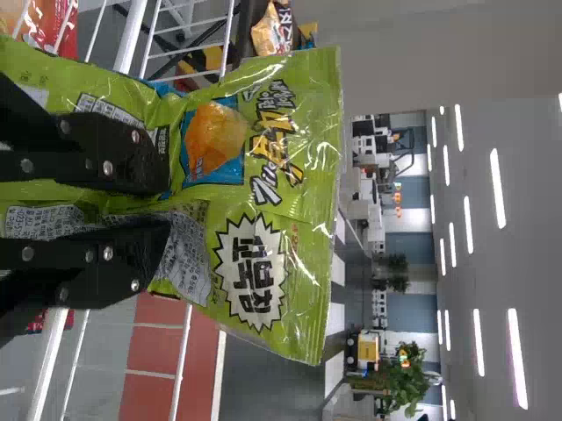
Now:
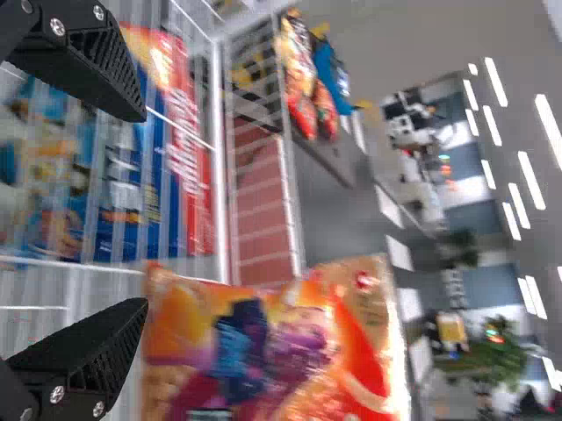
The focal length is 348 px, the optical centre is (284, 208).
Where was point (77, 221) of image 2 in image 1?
out of view
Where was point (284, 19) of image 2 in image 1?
[270, 5]
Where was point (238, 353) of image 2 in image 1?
out of view
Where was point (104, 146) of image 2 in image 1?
out of view
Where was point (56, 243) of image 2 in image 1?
out of view
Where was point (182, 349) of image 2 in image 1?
out of view
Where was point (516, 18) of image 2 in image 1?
[497, 73]
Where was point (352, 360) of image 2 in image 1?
out of view
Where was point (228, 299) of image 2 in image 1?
out of view
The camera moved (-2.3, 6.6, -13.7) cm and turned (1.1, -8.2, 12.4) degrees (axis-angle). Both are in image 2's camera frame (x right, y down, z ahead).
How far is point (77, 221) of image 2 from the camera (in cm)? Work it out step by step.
Match in image 1: out of view, so can't triangulate
Depth by eye ≈ 33.8 cm
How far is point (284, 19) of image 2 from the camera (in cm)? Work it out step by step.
Match in image 1: (270, 5)
Lens distortion: small
Corrected for the turn = (270, 5) rotated by (-1.1, 8.2, -12.4) degrees = (277, 17)
Disparity in x = 277 - 284 = -7 px, too small to triangulate
Depth by eye ≈ 123.1 cm
